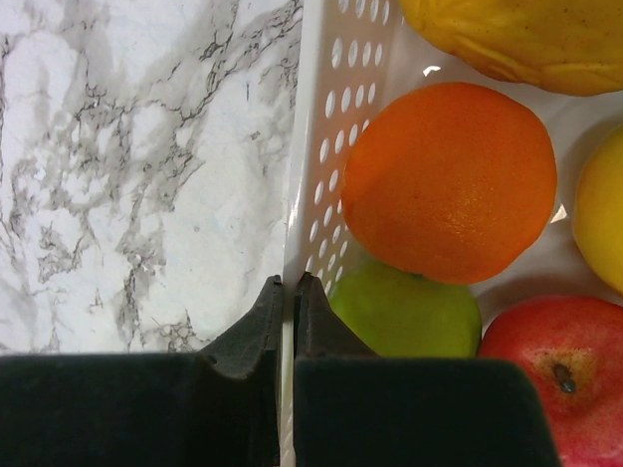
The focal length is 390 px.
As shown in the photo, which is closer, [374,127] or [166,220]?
[374,127]

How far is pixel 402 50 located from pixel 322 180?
0.077 m

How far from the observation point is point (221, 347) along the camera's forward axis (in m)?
0.082

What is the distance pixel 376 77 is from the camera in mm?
160

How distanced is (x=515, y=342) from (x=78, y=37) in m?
0.287

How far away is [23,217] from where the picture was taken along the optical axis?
12.75 inches

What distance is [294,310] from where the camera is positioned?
0.350 feet

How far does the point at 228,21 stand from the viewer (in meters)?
0.197

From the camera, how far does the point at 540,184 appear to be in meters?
0.130

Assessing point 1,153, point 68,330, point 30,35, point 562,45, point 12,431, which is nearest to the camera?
point 12,431

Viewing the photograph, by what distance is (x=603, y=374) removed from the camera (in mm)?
138

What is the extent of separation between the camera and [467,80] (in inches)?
6.40

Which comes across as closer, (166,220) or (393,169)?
(393,169)

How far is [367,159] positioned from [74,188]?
0.241 m

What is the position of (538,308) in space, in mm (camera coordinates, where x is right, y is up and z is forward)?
(91, -30, 154)

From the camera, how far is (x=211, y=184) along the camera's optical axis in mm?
240

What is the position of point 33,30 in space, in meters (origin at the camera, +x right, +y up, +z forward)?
(-0.175, 0.128, 0.245)

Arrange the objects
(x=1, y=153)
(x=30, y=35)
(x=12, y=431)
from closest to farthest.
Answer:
(x=12, y=431)
(x=30, y=35)
(x=1, y=153)

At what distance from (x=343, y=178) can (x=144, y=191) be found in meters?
0.164

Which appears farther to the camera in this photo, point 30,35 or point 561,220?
point 30,35

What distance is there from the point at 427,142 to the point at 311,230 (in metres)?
0.052

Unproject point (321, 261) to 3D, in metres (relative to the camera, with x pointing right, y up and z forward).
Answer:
(0.004, -0.011, 0.158)

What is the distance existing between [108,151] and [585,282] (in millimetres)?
282
